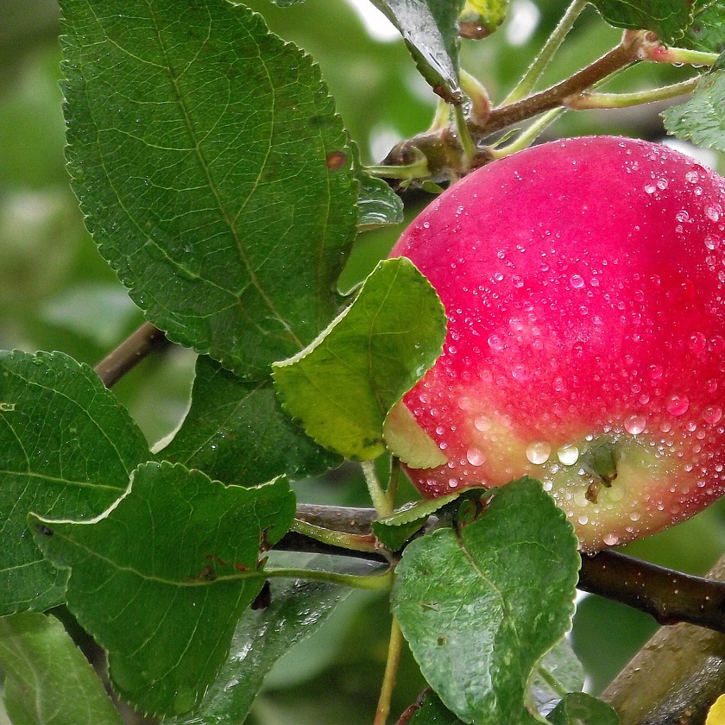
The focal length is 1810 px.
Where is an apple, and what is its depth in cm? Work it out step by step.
Pixel: (596, 333)
Endpoints: (590, 548), (603, 137)
Size in pixels = sqrt((603 - 590)**2 + (548 - 137)**2) = 411 px
Actual size ~ 7.0 cm
Depth = focal length * actual size / size in pixels = 1810 * 7.0 / 411 = 30.8 cm
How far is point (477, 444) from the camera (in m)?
0.309
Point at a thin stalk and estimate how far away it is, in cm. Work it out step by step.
Pixel: (631, 97)
Endpoints: (567, 105), (697, 85)
Size in pixels = sqrt((697 - 567)**2 + (105 - 85)**2) = 132 px
Actual size ~ 2.4 cm
Depth = focal length * actual size / size in pixels = 1810 * 2.4 / 132 = 32.9 cm
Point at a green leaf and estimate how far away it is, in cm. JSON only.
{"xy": [198, 151], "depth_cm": 30.1}
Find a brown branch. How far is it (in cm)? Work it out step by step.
Pixel: (130, 353)
Endpoints: (99, 378), (159, 330)
Size in pixels = sqrt((159 - 99)**2 + (378 - 330)**2) = 77 px
Actual size ~ 1.6 cm
Depth = focal length * actual size / size in pixels = 1810 * 1.6 / 77 = 37.6 cm
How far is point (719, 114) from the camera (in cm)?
29.8
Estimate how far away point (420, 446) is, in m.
0.311
